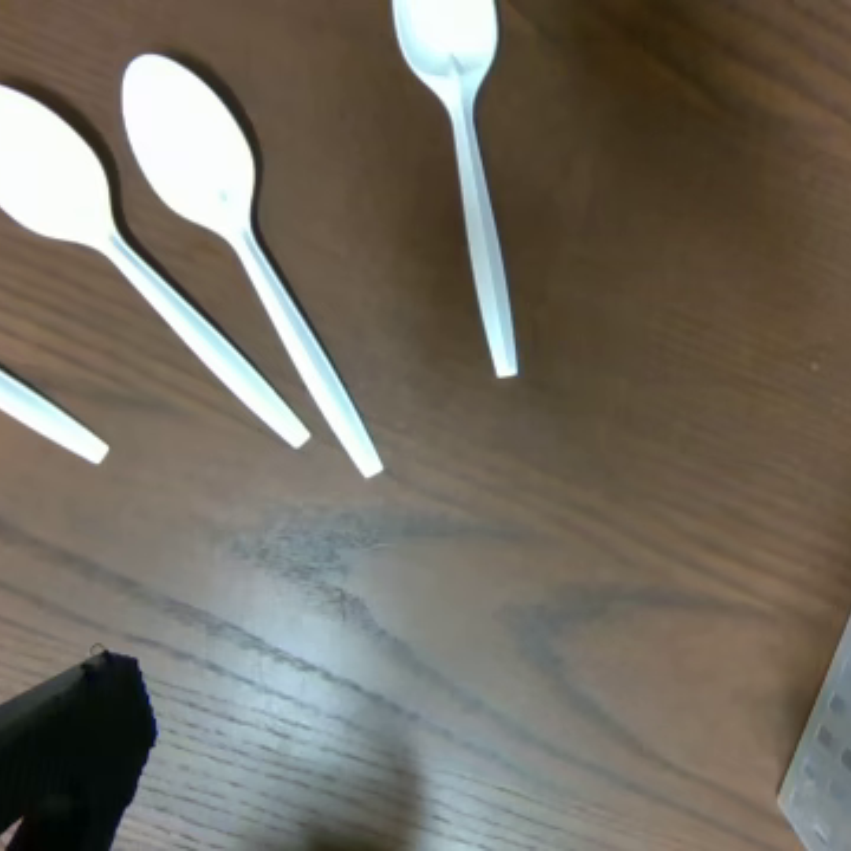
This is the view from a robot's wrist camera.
(1) How much further along its pointing direction must the tool tip go to reach the level of the white spoon @ (190, 143)?
(A) 70.8 cm
(B) 22.2 cm
(C) 39.6 cm
(D) 126.4 cm
Solution: B
(2) Please say whether the white spoon @ (190, 143) lies to the right of the robot's hand.
(A) No
(B) Yes
Solution: A
(3) Relative to the claw's center line in the wrist camera, how far up or down is the white spoon @ (190, 143)?
(A) up: 4.3 cm
(B) down: 4.3 cm
Solution: A
